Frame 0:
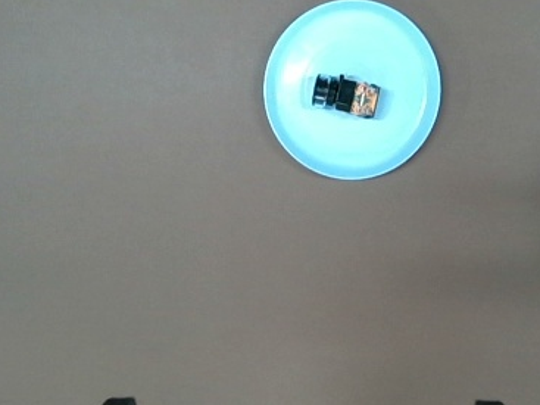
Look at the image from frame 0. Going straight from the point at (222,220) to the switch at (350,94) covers 202 millimetres.
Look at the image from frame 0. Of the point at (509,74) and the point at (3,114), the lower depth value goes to the point at (509,74).
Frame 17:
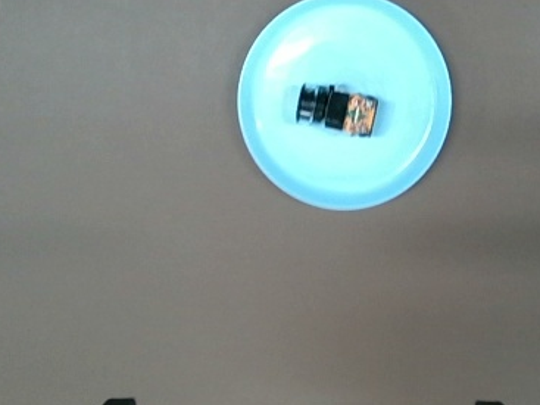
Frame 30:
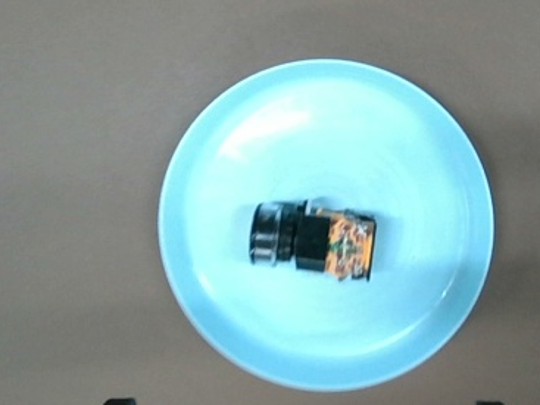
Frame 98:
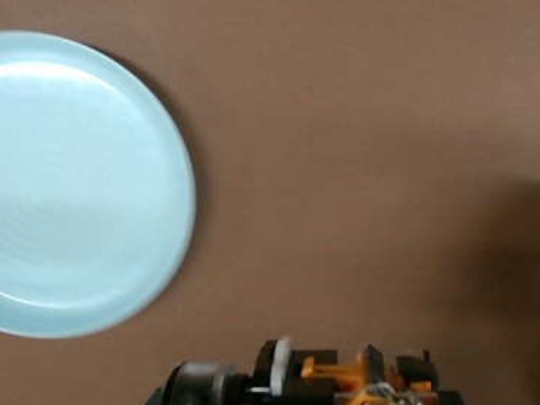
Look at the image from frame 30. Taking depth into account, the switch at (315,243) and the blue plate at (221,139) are 79 millimetres apart.
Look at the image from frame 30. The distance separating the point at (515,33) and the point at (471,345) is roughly 180 millimetres.
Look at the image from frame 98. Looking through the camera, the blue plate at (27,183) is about 371 millimetres away.
